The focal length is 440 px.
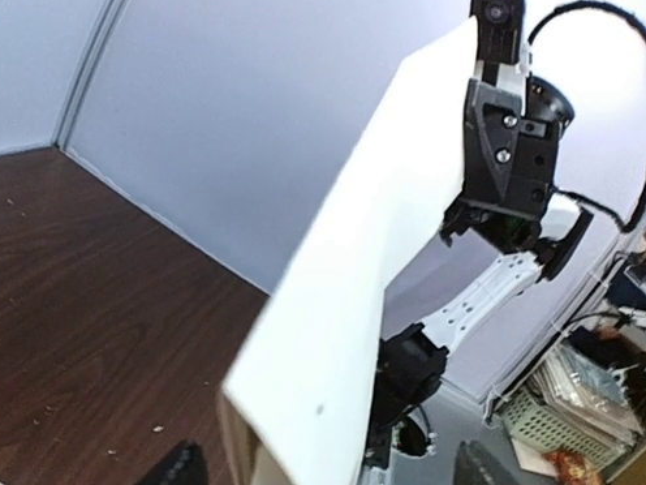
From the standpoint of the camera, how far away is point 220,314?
61.9 centimetres

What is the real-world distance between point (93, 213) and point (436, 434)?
0.650m

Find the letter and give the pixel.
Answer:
[353, 303]

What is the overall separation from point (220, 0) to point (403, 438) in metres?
0.765

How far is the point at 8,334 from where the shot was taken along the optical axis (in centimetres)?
37.2

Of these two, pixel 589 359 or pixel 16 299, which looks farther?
pixel 589 359

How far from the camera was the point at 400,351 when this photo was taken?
1.692 feet

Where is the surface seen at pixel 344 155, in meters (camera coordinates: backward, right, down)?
(-0.707, 0.035, -0.141)

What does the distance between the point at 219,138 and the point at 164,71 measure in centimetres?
17.1

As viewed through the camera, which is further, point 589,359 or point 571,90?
point 589,359

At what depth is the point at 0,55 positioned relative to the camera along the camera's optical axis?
1.735 ft

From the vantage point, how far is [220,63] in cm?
70.4

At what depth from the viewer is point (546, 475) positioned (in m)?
0.656

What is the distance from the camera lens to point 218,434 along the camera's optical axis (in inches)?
17.05

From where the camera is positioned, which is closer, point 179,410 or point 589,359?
point 179,410

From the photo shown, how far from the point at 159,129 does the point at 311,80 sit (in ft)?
0.982

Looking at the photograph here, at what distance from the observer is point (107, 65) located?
29.30 inches

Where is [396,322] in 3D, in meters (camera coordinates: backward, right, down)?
(-0.774, 0.132, 0.144)
